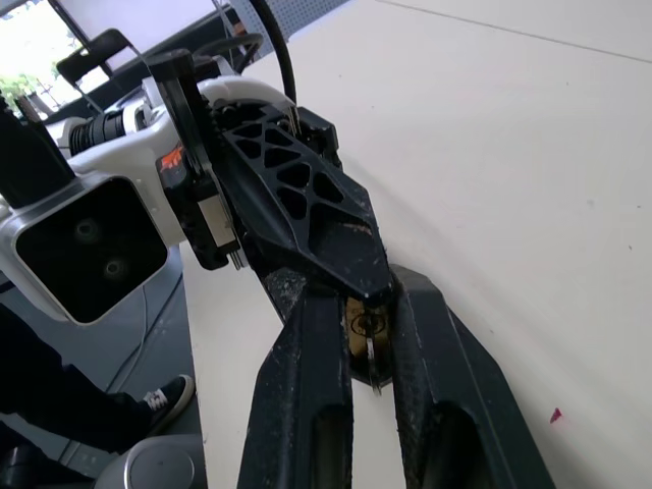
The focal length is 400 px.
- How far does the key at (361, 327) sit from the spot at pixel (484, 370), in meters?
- 0.025m
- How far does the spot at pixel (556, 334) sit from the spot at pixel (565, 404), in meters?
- 0.029m
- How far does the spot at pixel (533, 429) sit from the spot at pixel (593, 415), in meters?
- 0.020m
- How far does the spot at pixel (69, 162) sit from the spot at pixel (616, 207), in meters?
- 0.233m
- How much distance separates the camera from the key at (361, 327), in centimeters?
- 8.1cm
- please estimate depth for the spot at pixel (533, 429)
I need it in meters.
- 0.142m
